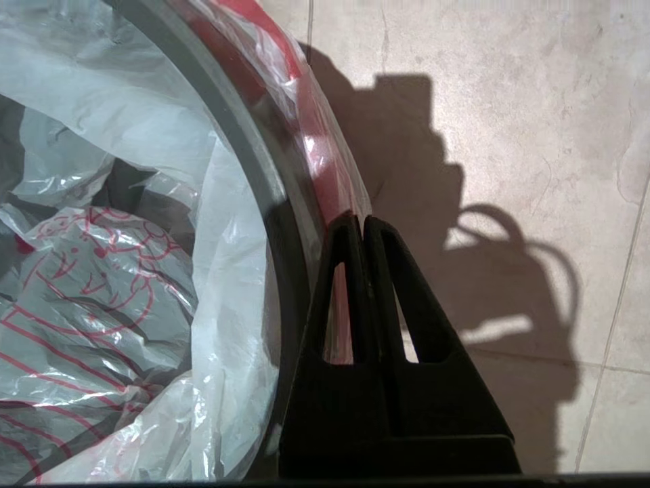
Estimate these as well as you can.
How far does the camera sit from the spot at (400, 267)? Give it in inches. 4.3 in
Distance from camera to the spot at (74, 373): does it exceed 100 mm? yes
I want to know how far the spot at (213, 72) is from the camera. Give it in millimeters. 110 mm
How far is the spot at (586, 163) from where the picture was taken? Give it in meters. 0.374 m
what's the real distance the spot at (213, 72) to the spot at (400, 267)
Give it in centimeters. 6.8 cm
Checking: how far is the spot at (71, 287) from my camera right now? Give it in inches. 10.2 in
